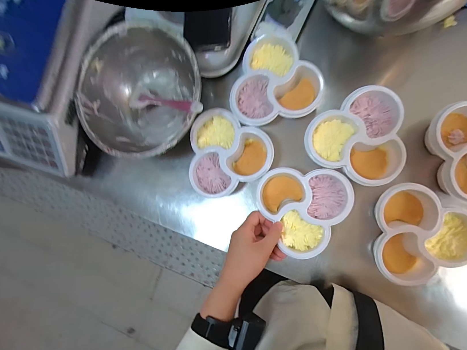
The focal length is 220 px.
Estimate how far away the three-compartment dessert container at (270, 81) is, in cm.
36.6
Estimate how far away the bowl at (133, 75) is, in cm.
39.2
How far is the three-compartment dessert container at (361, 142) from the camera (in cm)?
35.0
